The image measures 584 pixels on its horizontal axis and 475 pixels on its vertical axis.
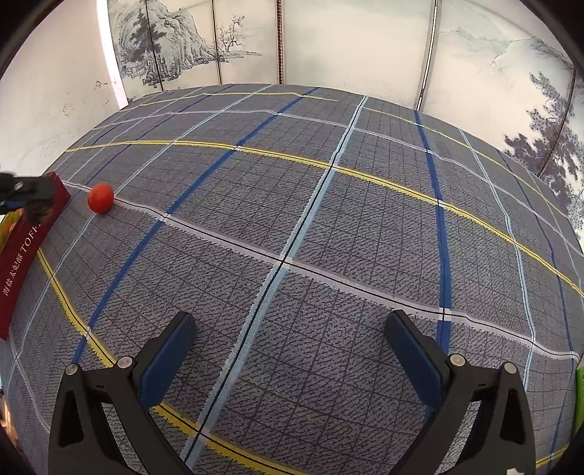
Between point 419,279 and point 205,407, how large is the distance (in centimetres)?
14.2

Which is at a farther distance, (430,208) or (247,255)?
(430,208)

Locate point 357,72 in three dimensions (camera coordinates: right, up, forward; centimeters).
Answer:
(21.7, 57.1, 54.1)

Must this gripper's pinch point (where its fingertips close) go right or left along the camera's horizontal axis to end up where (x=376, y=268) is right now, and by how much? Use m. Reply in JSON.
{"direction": "right", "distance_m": 0.051}

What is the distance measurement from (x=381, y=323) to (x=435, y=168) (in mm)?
196

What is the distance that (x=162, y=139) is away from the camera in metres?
0.252

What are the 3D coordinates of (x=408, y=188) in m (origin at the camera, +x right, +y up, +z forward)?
(0.106, 0.054, 0.178)

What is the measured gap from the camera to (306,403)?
87 millimetres

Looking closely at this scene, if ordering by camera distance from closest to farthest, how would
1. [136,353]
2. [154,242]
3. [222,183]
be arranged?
[136,353] → [154,242] → [222,183]

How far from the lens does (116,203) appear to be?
174mm

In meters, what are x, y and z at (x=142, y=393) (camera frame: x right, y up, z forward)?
(-0.049, -0.048, 0.050)

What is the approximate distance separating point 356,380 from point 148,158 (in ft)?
0.989

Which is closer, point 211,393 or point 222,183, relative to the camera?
point 211,393

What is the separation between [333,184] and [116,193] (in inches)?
8.81

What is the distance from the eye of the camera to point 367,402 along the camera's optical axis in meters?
0.085

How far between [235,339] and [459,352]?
0.129m

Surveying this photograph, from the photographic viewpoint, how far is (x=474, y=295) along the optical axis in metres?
0.115

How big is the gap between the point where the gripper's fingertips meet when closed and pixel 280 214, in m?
0.067

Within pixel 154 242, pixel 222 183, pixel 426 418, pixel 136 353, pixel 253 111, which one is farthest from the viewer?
pixel 253 111

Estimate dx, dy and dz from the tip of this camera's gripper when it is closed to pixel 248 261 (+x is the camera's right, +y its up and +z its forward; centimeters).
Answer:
(-2.7, 2.9, 0.5)

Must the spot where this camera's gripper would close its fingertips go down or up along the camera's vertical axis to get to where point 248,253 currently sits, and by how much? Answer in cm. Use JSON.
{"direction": "up", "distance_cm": 3.3}

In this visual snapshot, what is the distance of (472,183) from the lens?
19.3 cm

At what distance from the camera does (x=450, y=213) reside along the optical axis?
0.528 ft

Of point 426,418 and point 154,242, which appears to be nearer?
point 426,418

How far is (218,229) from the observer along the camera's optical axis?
0.492 ft

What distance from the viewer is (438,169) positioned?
203 mm

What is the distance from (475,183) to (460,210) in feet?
0.267
